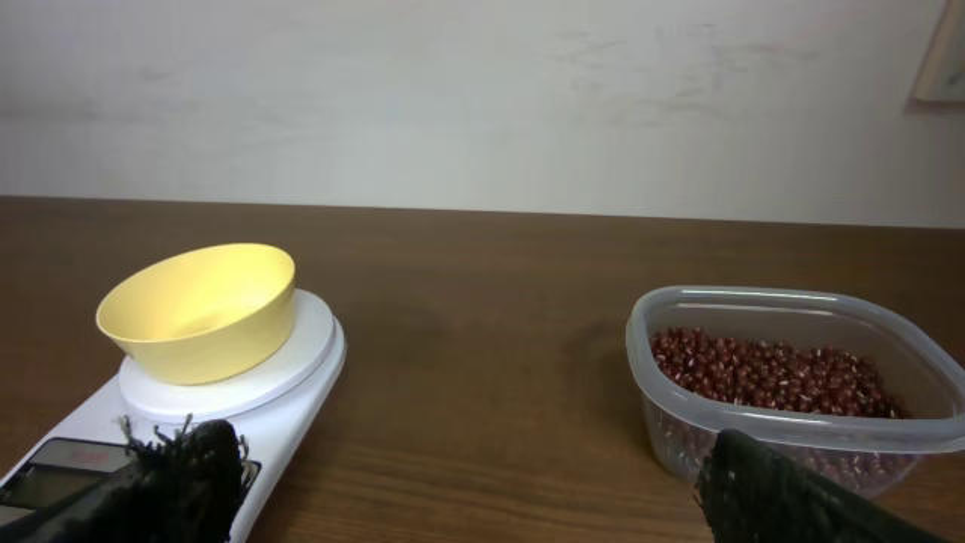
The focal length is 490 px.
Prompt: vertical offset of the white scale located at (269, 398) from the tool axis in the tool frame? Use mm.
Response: 129 mm down

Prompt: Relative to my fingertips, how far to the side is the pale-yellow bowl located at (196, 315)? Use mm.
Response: 212 mm to the left

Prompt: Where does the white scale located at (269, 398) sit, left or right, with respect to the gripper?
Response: left

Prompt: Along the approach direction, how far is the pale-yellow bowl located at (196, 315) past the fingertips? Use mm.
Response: roughly 243 mm

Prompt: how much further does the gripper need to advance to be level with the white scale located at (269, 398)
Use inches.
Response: roughly 6.8 in

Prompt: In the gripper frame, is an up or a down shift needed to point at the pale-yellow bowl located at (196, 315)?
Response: down

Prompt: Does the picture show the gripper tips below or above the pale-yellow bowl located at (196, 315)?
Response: below

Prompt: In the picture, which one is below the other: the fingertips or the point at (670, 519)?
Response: the point at (670, 519)

